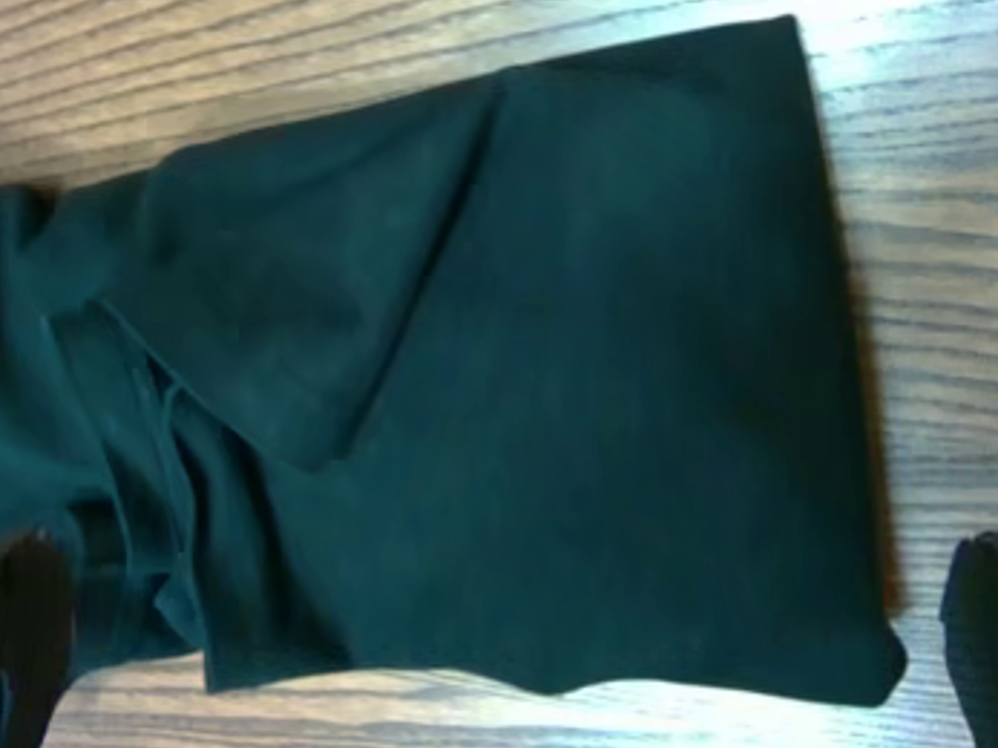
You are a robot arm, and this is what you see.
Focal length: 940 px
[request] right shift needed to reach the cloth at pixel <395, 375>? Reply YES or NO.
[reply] NO
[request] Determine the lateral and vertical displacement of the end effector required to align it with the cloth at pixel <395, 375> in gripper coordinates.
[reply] Left: 1.2 inches, down: 2.5 inches.
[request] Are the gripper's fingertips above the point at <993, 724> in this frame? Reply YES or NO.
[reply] YES.
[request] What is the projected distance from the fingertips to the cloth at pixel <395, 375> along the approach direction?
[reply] Approximately 5.4 inches.
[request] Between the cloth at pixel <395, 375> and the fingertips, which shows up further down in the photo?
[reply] The fingertips.
